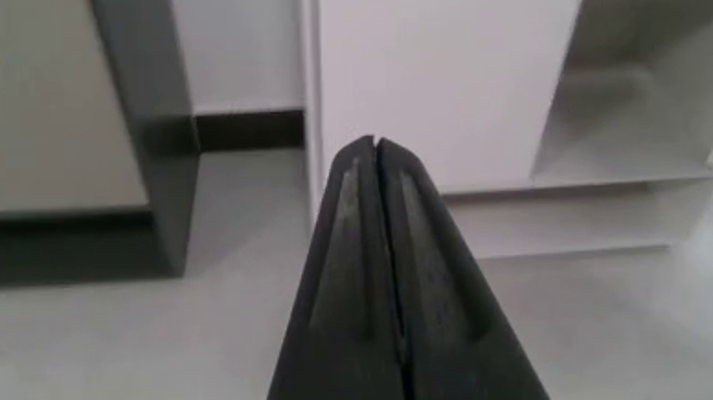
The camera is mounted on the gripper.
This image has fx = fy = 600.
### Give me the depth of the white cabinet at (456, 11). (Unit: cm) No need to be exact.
52 centimeters or so.

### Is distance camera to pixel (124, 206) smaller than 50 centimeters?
No.

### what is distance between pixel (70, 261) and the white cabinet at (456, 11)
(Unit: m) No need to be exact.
Roughly 0.53 meters in a straight line.

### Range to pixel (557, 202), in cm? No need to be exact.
Looks like 80 centimeters.

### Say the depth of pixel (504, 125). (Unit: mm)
It's roughly 617 millimeters from the lens.

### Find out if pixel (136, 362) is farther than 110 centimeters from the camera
No.

